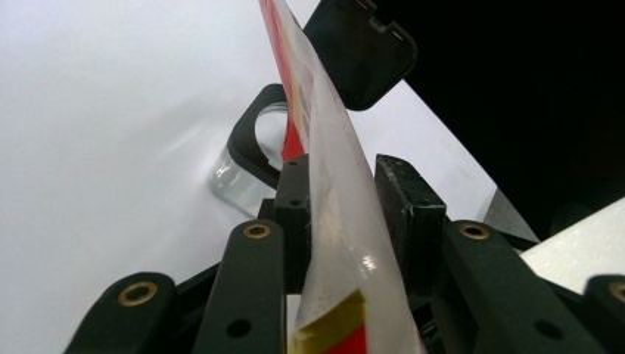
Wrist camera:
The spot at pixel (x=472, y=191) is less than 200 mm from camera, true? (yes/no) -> No
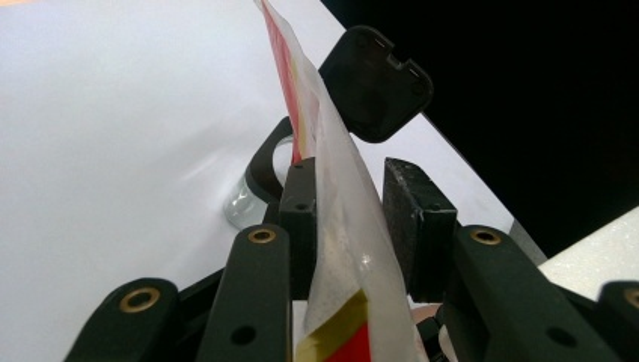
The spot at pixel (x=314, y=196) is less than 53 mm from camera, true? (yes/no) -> No
